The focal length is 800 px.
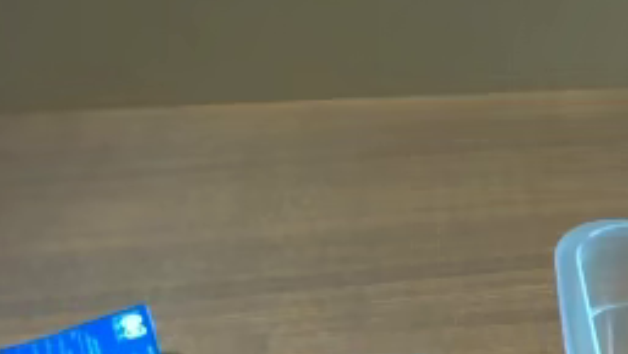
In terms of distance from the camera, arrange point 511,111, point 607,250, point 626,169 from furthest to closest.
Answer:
point 511,111, point 626,169, point 607,250

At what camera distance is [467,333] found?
37.0 centimetres

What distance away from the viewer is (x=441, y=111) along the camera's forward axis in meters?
0.59

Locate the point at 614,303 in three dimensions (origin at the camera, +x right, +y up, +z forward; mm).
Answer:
(108, -46, 272)

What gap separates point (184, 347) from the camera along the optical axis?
39.5 cm

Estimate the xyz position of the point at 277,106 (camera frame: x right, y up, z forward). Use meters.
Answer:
(-0.025, 0.054, 0.634)

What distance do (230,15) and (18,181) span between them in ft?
0.59

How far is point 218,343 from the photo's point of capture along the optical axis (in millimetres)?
393

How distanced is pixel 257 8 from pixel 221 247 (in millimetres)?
210

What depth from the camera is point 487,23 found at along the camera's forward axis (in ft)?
1.90

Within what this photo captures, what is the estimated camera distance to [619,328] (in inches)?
11.01

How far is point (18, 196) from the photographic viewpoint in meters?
0.56

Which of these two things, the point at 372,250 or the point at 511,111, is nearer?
the point at 372,250

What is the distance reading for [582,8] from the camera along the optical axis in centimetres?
56.0

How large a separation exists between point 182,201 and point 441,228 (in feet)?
0.55

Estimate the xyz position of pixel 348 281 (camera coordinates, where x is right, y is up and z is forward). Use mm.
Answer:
(19, -55, 420)

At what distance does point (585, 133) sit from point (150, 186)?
0.29m

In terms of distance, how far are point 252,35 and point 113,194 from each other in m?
0.16

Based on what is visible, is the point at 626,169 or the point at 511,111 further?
the point at 511,111

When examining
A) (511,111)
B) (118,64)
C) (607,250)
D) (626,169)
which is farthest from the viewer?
(118,64)

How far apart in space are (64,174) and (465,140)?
26.8 cm

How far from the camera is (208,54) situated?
0.63 m

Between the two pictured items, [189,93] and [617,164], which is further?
[189,93]
